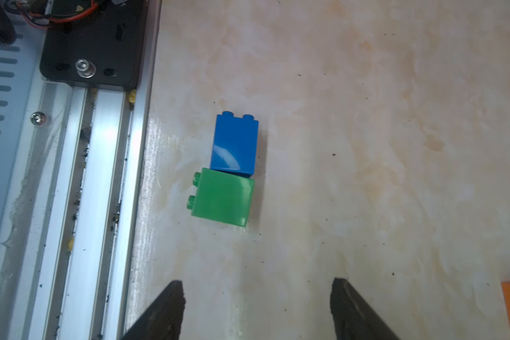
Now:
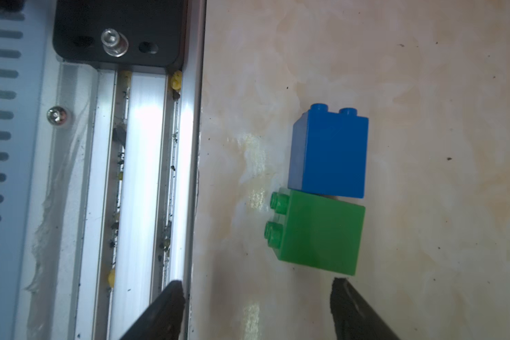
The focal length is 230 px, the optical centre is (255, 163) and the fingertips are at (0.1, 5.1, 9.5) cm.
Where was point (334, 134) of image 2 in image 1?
[235, 131]
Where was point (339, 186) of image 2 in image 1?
[236, 165]
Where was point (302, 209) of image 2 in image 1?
[208, 181]
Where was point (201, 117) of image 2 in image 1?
[149, 122]
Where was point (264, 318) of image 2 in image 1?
[190, 270]
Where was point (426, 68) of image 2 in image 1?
[316, 91]
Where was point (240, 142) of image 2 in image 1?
[178, 140]
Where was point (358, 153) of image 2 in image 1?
[250, 143]
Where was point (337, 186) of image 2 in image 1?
[234, 165]
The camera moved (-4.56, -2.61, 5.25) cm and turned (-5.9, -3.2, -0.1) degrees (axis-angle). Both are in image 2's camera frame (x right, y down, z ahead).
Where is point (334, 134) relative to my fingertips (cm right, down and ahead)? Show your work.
In image 1: (235, 131)
Lens distortion: small
With the camera's turn undone = (235, 131) rotated by (5.9, 3.2, 0.1) degrees = (248, 107)
Disparity in x = 248 - 334 = -86 px
Pixels from centre = 248 - 255 = -7 px
Depth = (focal length · move right - pixels from centre · move ahead) / disparity = (230 · (-4.56) - (-7) · 5.25) / (-86) = (-1048.8 - (-36.75)) / (-86) = -1012.05 / (-86) = 11.8 cm
Right of the camera ≈ 4.0 cm
Down from the camera ≈ -1.3 cm
From the fingertips = (right, down, depth) - fingertips = (4.0, -1.3, 11.8) - (0.1, 5.1, 9.5) = (3.9, -6.4, 2.3) cm
Between the fingers? no
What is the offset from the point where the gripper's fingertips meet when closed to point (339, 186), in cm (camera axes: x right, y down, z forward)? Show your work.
In image 1: (236, 165)
Lens distortion: small
With the camera's turn undone = (236, 165) rotated by (5.9, 3.2, 0.1) degrees = (249, 141)
Disparity in x = 249 - 339 = -90 px
Pixels from centre = 249 - 255 = -6 px
Depth = (focal length · move right - pixels from centre · move ahead) / disparity = (230 · (-4.56) - (-6) · 5.25) / (-90) = (-1048.8 - (-31.5)) / (-90) = -1017.3 / (-90) = 11.3 cm
Right of the camera = (x - centre x) · depth / focal length = (339 - 255) · 11.3 / 230 = 4.1 cm
Down from the camera = (y - centre y) · depth / focal length = (186 - 163) · 11.3 / 230 = 1.1 cm
From the fingertips = (right, down, depth) - fingertips = (4.1, 1.1, 11.3) - (0.1, 5.1, 9.5) = (4.0, -4.0, 1.8) cm
Between the fingers? no
